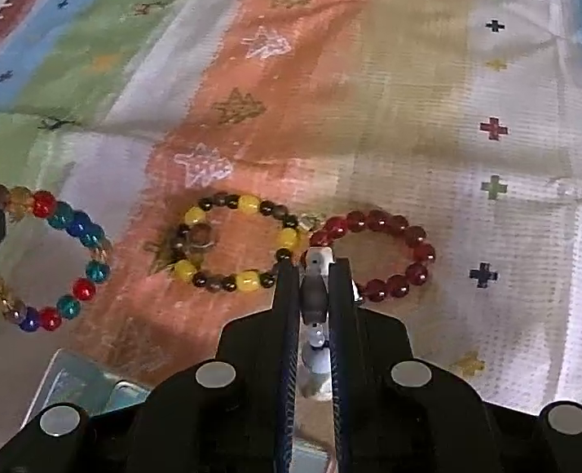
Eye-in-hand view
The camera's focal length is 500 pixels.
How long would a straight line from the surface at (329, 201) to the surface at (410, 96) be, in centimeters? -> 10.2 centimeters.
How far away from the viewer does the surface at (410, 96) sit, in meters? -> 0.343 meters.
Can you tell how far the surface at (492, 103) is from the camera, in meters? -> 0.328 meters.
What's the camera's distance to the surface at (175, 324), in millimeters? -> 295 millimeters.
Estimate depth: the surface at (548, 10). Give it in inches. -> 14.6 inches.
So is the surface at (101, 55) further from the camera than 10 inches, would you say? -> Yes.
